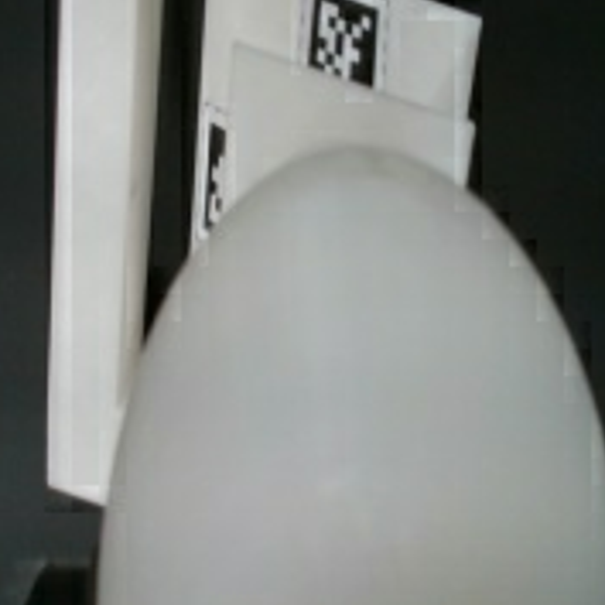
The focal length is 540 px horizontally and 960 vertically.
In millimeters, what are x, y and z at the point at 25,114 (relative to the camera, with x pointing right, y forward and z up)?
(-92, 184, 35)

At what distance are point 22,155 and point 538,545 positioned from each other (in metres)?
0.180

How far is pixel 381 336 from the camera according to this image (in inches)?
2.38

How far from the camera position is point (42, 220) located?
19.0cm

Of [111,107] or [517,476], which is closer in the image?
[517,476]

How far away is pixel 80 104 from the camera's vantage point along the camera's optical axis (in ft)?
0.507

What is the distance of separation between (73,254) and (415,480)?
13.1 centimetres

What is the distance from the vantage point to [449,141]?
12.4 cm

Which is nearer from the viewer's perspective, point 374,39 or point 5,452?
point 374,39

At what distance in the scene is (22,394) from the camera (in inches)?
7.89

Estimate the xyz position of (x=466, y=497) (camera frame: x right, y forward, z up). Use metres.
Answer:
(0.018, 0.060, -0.012)

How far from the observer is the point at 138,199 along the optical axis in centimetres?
17.0

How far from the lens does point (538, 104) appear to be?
7.26 inches

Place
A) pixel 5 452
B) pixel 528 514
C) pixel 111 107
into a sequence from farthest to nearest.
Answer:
pixel 5 452 → pixel 111 107 → pixel 528 514

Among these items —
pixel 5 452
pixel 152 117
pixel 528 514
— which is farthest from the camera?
pixel 5 452

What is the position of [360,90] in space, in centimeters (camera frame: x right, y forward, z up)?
(1.3, 12.3, 2.7)

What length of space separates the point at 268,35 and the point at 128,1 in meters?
0.040

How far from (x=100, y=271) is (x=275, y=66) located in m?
0.072

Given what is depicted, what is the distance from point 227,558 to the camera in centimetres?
6.0

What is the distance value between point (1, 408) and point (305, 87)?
14.4 cm

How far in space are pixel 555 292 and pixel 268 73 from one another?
0.127m

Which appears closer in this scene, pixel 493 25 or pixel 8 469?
pixel 493 25

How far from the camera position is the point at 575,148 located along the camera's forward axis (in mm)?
187
